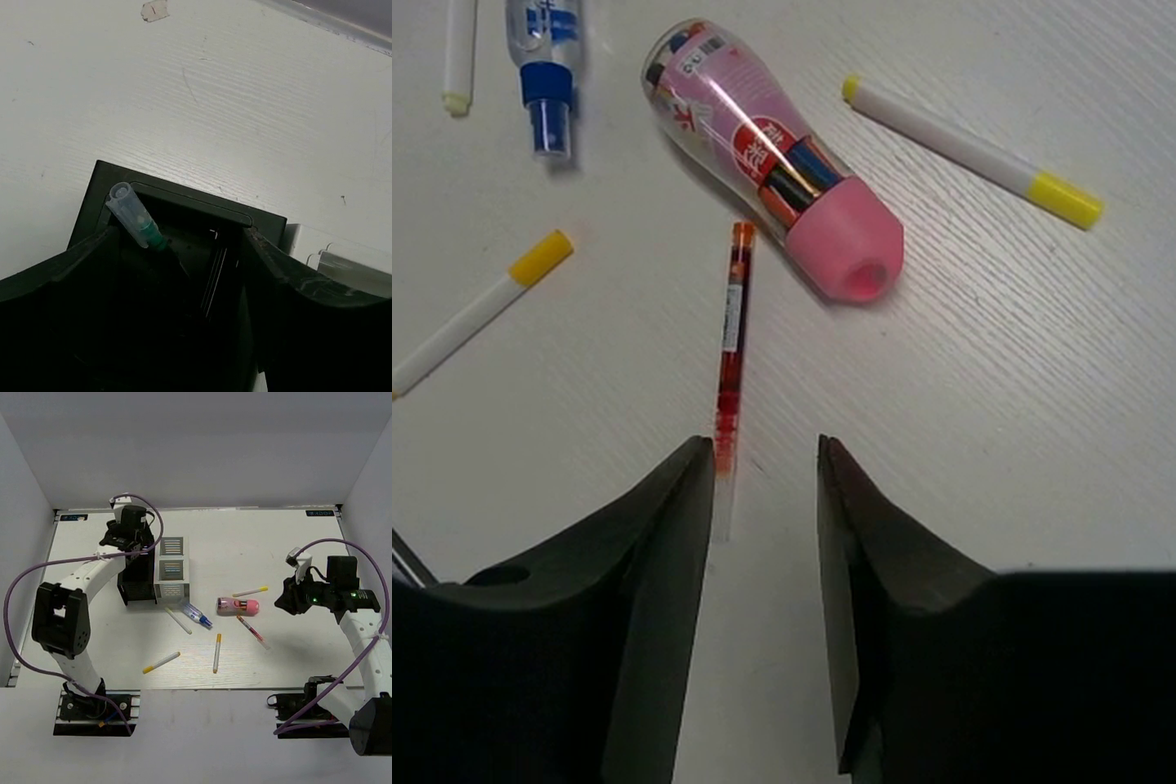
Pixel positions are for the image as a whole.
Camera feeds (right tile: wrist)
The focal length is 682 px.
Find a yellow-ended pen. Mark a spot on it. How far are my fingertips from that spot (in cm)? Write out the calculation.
Where the fingertips would meet: at (764, 453), depth ≈ 14.9 cm
Yellow-ended pen: at (975, 151), depth ≈ 28.8 cm
Ahead = object depth - fingertip depth = 28.8 - 14.9 = 13.9 cm
Right of the fingertips ≈ 8.4 cm
Down from the fingertips ≈ -11.3 cm
Distance = sqrt(ahead^2 + right^2 + down^2) = sqrt(13.9^2 + 8.4^2 + (-11.3)^2) = 19.8 cm
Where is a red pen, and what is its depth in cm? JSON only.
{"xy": [736, 344], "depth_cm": 30.3}
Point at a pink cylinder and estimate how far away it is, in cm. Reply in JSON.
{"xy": [785, 167], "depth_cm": 26.5}
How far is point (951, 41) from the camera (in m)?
0.296
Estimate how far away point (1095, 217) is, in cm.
27.8
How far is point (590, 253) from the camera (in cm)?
32.2
